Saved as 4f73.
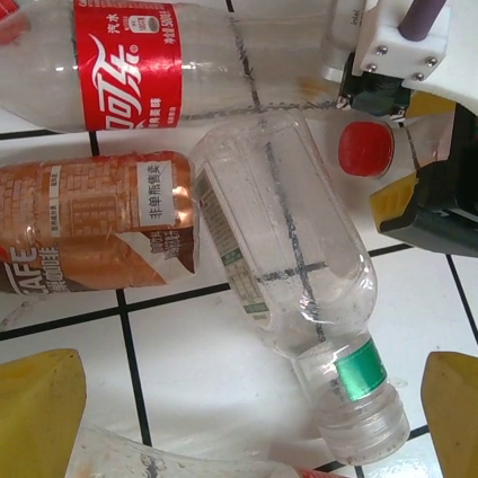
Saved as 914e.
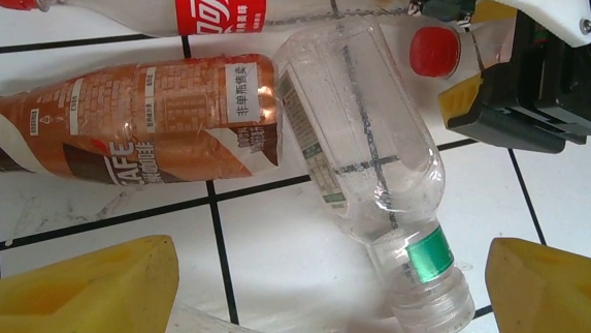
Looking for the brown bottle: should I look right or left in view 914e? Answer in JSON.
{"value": "left"}
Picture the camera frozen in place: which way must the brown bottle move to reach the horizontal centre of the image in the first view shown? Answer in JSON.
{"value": "right"}
